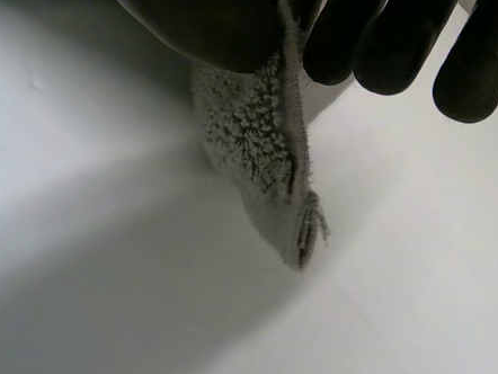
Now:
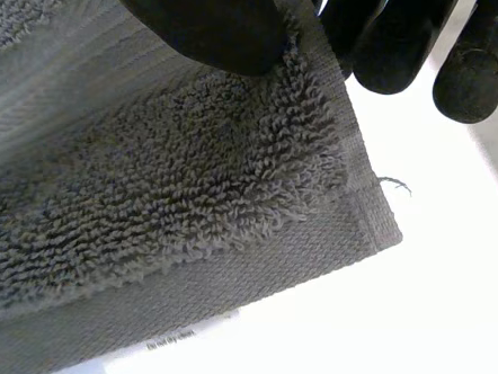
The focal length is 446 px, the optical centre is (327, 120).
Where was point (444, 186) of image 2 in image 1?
out of view
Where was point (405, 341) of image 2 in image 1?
out of view
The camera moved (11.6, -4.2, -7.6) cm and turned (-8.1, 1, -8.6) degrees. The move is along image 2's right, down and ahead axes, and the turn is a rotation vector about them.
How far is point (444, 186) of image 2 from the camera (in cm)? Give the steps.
Same point in image 1: out of view, so can't triangulate
Estimated depth ~ 60.7 cm
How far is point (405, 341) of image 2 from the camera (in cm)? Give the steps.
Same point in image 1: out of view, so can't triangulate
Estimated depth ~ 45.1 cm
